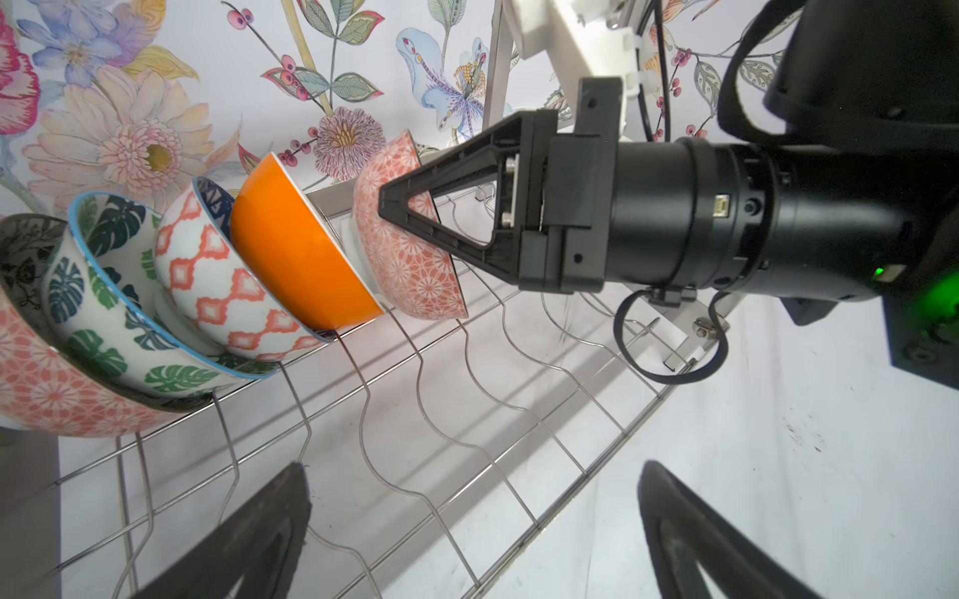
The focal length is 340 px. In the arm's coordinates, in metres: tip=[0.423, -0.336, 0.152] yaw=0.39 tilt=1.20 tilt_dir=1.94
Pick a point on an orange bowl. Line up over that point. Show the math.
Orange bowl: pixel (296, 248)
Going straight down, the gripper lands at: (455, 554)
Error right in the image: about -0.091 m
Error up in the image: about 0.109 m
Image right, in the arm's axes = (cos(yaw), sin(yaw)) = (cos(0.39), sin(0.39)) = (0.925, 0.380)
Image up, in the arm's axes = (-sin(yaw), cos(yaw)) = (-0.380, 0.925)
Move = error right * image right + error up * image up = -0.091 * (0.925, 0.380) + 0.109 * (-0.380, 0.925) = (-0.126, 0.066) m
New position = tip + move = (0.423, -0.336) + (-0.126, 0.066) = (0.297, -0.270) m
Length of the move = sqrt((-0.126)^2 + 0.066^2) = 0.142 m
Already lined up (within 0.02 m)? 0.142 >= 0.02, so no
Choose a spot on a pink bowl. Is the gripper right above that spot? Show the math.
Pink bowl: pixel (410, 270)
Going straight down, the gripper lands at: (455, 554)
Error right in the image: about -0.032 m
Error up in the image: about 0.102 m
Image right, in the arm's axes = (cos(yaw), sin(yaw)) = (cos(0.39), sin(0.39)) = (0.925, 0.380)
Image up, in the arm's axes = (-sin(yaw), cos(yaw)) = (-0.380, 0.925)
Move = error right * image right + error up * image up = -0.032 * (0.925, 0.380) + 0.102 * (-0.380, 0.925) = (-0.068, 0.082) m
New position = tip + move = (0.423, -0.336) + (-0.068, 0.082) = (0.355, -0.254) m
Length of the move = sqrt((-0.068)^2 + 0.082^2) = 0.107 m
Lined up (within 0.02 m)? 0.107 >= 0.02, so no
